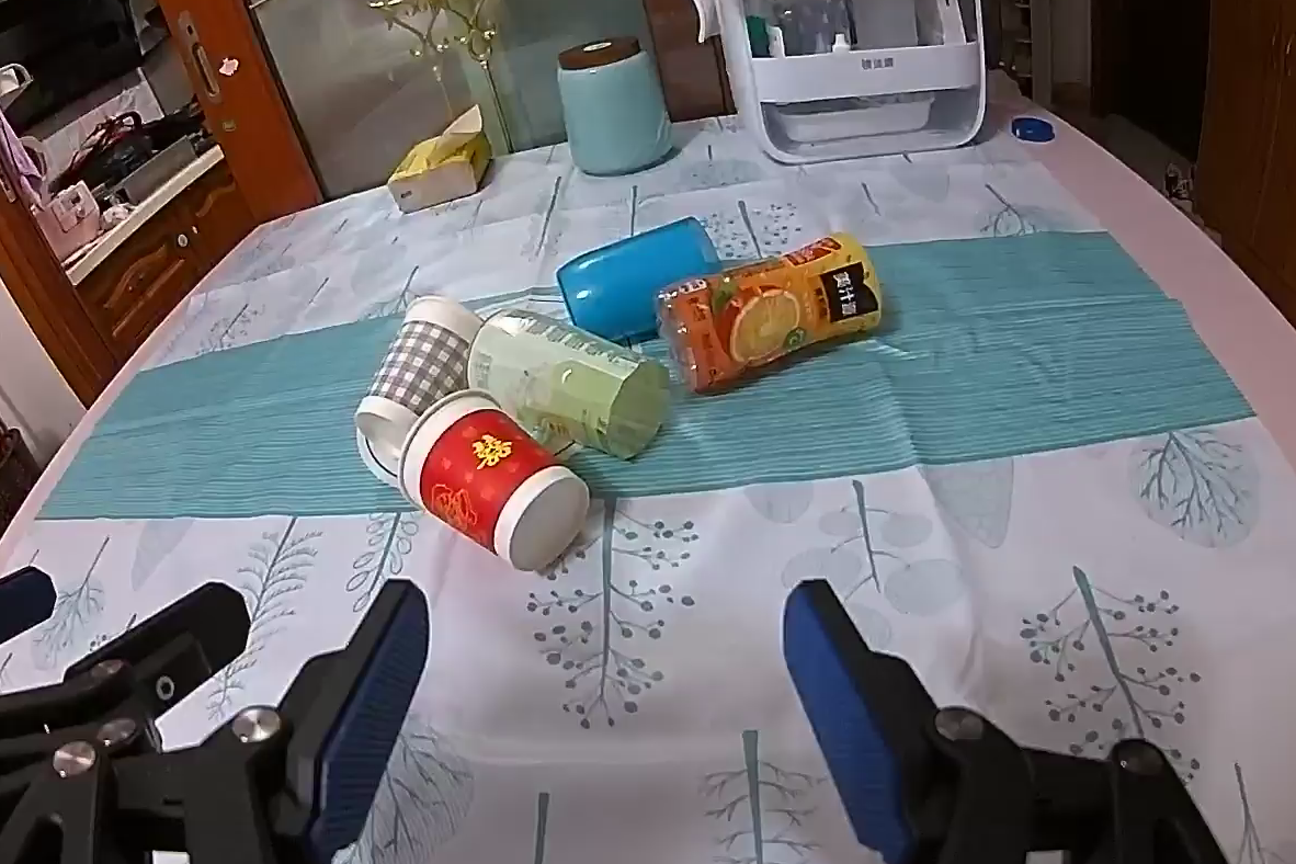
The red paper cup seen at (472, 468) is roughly 6 cm across.
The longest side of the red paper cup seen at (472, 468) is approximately 10 cm.
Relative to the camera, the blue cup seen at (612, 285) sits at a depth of 42 cm.
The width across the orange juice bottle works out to 5 cm.
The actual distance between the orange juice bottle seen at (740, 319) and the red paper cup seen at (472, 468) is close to 17 cm.
